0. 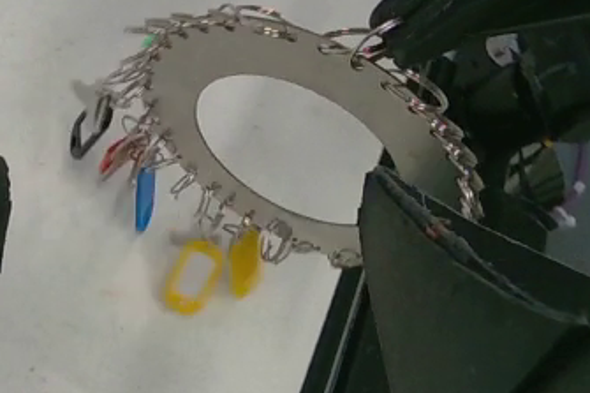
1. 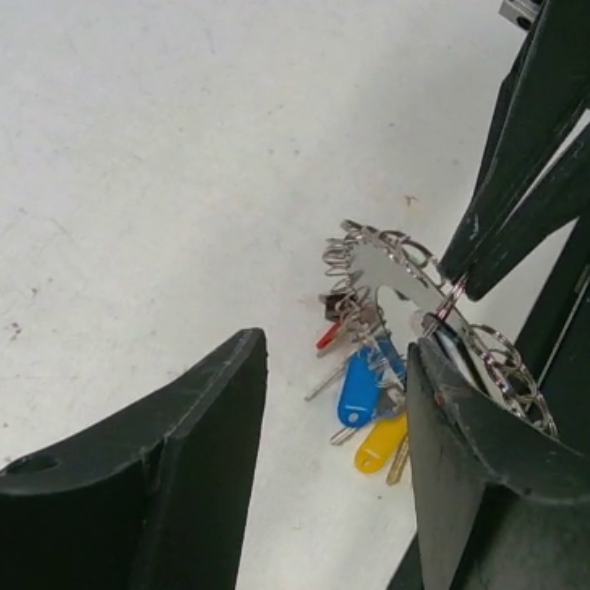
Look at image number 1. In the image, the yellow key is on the right.
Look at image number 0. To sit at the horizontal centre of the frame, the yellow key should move right.
